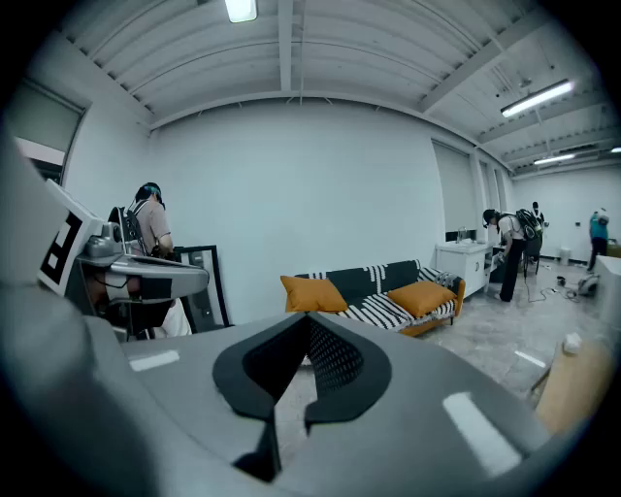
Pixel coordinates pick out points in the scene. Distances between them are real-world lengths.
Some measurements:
**Question:** How far is it from the spot at pixel column 273, row 114 over to the spot at pixel column 253, row 277?
**Answer:** 188 cm.

**Question:** How far is it from the spot at pixel column 353, row 213 over to the spot at pixel column 383, row 241?
**Answer:** 48 cm.

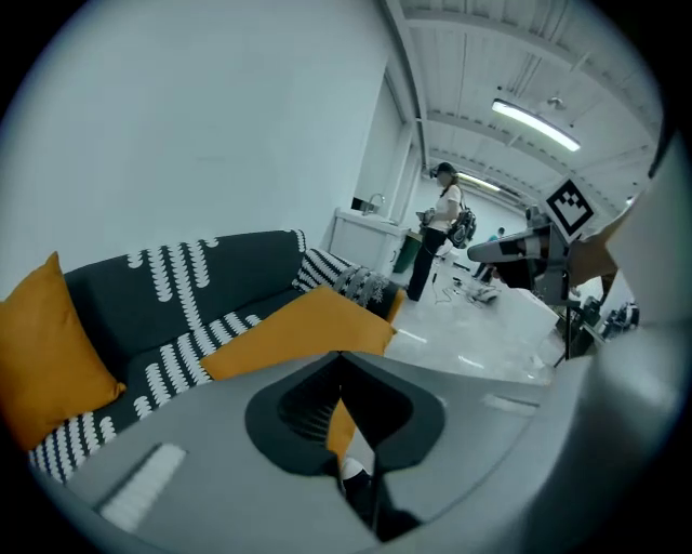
**Question:** How far is it from the spot at pixel column 340, row 386 over to the spot at pixel column 337, row 185?
**Answer:** 122 cm.

**Question:** How far is it from the spot at pixel column 450, row 334 over to the spot at pixel column 220, row 299?
**Answer:** 192 cm.

